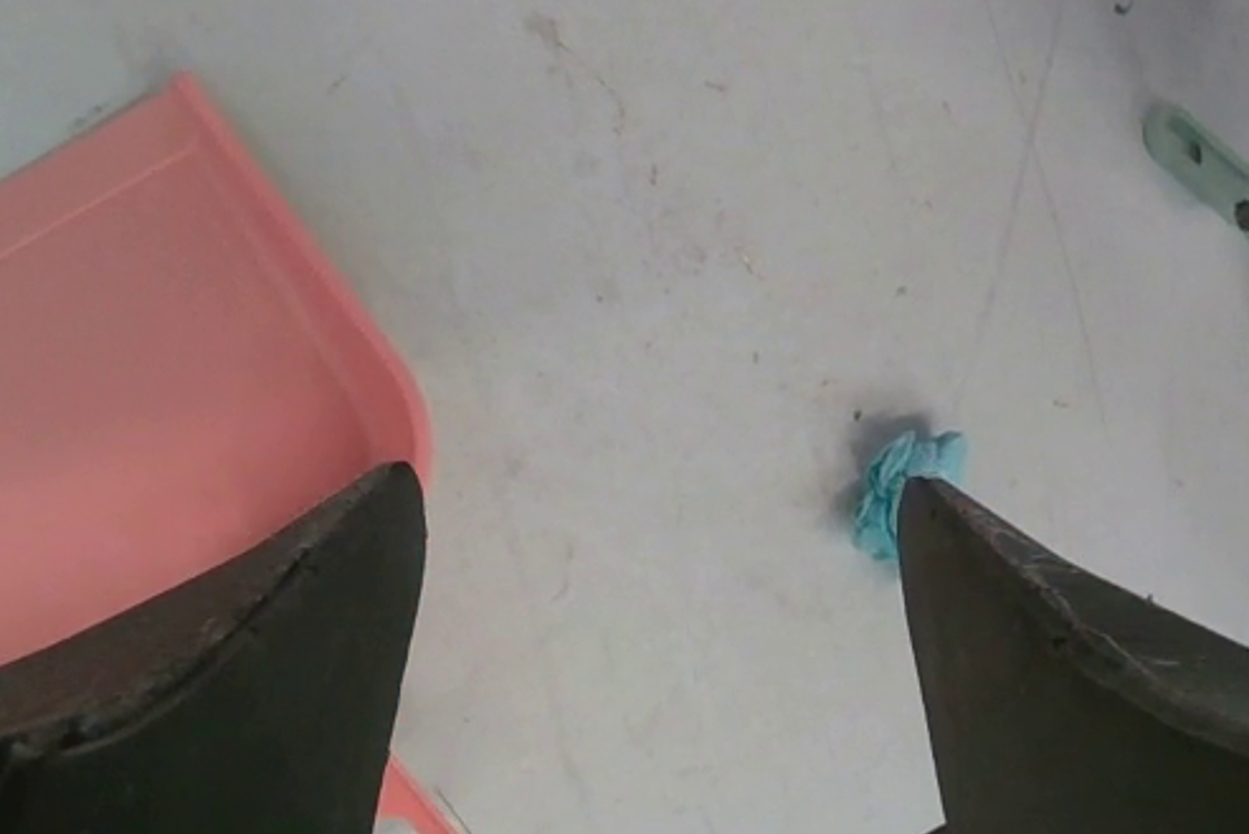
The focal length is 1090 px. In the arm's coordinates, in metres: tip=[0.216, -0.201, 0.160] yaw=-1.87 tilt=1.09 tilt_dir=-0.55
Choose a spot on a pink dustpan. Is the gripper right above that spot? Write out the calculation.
Pink dustpan: at (6, 424)
Spot straight below the gripper: (412, 524)
Gap right in the picture ~ -0.094 m
Gap up in the picture ~ 0.022 m
Picture right, in the arm's axes = (cos(yaw), sin(yaw)) = (cos(-1.87), sin(-1.87)) = (-0.295, -0.956)
Picture up, in the arm's axes = (-sin(yaw), cos(yaw)) = (0.956, -0.295)
Move = gap right * picture right + gap up * picture up = -0.094 * (-0.295, -0.956) + 0.022 * (0.956, -0.295) = (0.049, 0.083) m
New position = tip + move = (0.216, -0.201) + (0.049, 0.083) = (0.265, -0.118) m
Distance to move = sqrt(0.049**2 + 0.083**2) = 0.096 m
Lined up (within 0.02 m)? 0.096 >= 0.02, so no
